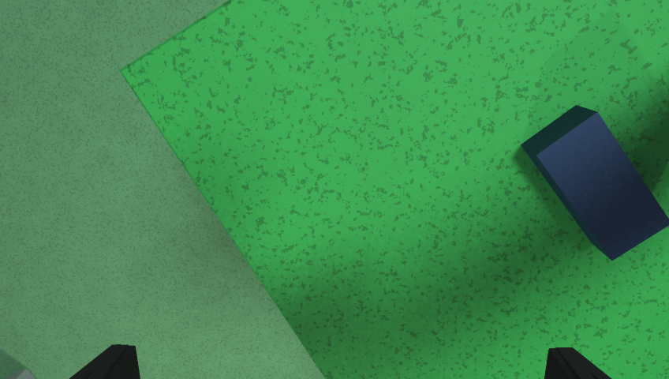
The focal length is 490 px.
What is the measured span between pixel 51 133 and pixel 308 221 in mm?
1209

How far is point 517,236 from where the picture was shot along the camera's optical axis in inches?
14.28

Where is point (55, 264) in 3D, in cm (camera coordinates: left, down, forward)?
(81.8, 21.9, 142.5)

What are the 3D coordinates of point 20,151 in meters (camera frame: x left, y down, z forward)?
(0.858, -0.102, 1.325)

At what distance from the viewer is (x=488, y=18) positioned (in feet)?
1.04

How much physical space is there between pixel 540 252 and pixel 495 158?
0.271ft

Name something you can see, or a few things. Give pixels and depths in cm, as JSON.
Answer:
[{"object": "block", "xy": [596, 181], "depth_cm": 31.6}]

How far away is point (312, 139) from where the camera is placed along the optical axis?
0.35m

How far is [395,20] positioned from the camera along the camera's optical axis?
32.0 cm

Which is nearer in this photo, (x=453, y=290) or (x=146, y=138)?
(x=453, y=290)

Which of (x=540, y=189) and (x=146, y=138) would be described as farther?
(x=146, y=138)

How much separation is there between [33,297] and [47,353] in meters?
0.20

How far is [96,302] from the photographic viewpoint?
145.9 centimetres

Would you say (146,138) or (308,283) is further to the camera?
(146,138)

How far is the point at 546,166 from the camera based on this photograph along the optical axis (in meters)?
0.31

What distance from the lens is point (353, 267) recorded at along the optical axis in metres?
0.38

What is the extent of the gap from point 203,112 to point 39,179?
1238 mm

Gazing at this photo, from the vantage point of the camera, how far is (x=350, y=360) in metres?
0.40
